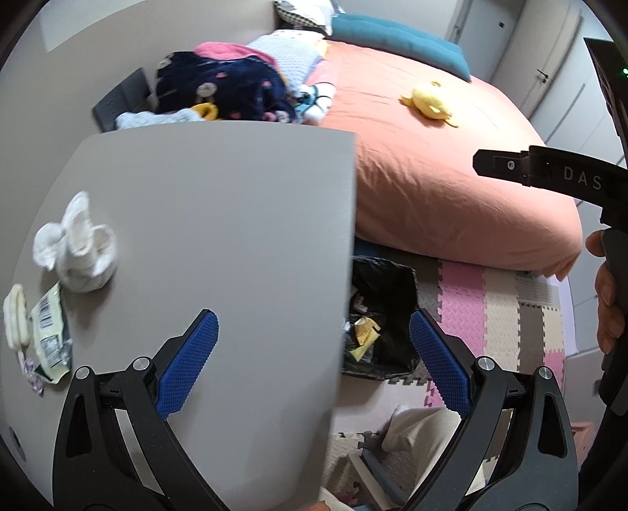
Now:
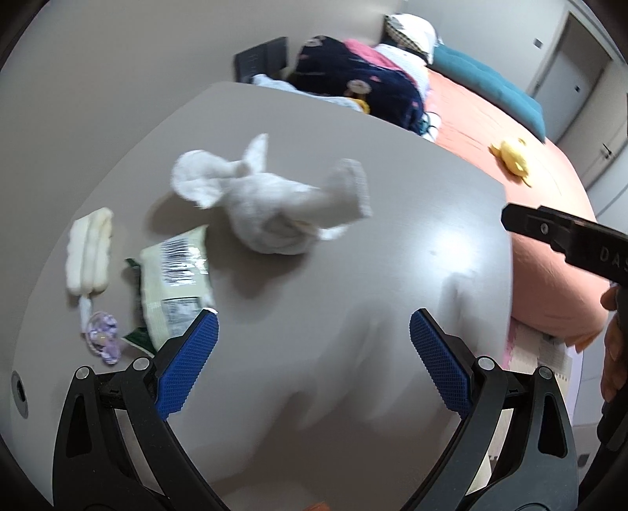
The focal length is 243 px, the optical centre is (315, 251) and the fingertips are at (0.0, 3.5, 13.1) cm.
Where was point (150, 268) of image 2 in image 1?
[34, 320]
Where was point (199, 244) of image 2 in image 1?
[55, 296]
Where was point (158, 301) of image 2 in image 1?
[39, 342]
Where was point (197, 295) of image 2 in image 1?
[56, 334]
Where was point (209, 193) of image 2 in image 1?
[52, 257]
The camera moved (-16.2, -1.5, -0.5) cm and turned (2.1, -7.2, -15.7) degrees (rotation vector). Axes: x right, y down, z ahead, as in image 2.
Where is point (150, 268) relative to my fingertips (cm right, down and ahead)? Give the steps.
Match in image 1: (34, 320)
Lens distortion: too large to triangulate
Depth: about 14.4 cm
Right of the camera: about -11.8 cm
Down from the camera: about 1.3 cm
Offset = (right, down, depth) - fingertips = (-11.8, 1.3, 14.4) - (0.0, 3.5, 13.1) = (-11.8, -2.2, 1.3) cm
Between the fingers? no
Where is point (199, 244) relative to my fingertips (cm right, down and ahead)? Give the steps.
Match in image 1: (55, 296)
Lens distortion: too large to triangulate
Depth: about 16.9 cm
Right of the camera: about -8.7 cm
Down from the camera: about -0.5 cm
Offset = (right, down, depth) - fingertips = (-8.7, -0.5, 16.9) - (0.0, 3.5, 13.1) = (-8.7, -4.0, 3.8) cm
Between the fingers? no
